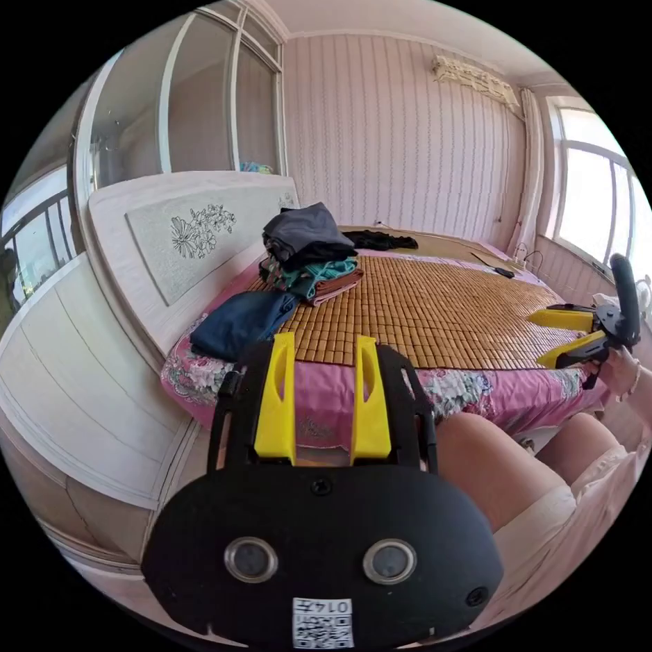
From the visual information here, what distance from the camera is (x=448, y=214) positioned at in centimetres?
181.7

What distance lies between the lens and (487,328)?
603mm

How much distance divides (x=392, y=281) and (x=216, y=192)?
99.3 cm

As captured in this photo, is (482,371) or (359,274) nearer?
(482,371)

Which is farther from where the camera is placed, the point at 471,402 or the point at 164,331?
the point at 164,331

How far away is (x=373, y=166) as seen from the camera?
167.4 cm

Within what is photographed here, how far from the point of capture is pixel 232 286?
0.90m

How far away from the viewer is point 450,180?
1561mm

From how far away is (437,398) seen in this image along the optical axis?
1.381ft

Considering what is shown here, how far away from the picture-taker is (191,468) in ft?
2.27

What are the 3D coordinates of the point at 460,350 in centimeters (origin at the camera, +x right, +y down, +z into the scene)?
(41.9, 7.3, 52.5)

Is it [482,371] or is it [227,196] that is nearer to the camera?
[482,371]

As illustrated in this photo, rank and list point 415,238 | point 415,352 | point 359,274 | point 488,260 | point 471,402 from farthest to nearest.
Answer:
point 415,238 > point 488,260 > point 359,274 > point 415,352 > point 471,402

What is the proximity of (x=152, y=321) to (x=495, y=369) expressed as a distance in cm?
111.1

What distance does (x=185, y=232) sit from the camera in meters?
0.62

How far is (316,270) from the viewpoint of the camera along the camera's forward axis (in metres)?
0.66

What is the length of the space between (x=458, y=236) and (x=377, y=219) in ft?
3.44

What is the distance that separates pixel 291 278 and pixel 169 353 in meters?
0.53

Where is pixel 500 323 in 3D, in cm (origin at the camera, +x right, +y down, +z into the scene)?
(73.5, -1.5, 62.9)

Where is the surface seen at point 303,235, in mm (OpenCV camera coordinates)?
(-76, -299, 609)

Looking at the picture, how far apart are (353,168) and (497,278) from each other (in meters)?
1.78

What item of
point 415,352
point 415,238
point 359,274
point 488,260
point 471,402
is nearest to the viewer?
point 471,402

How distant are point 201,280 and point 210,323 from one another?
10.54 inches
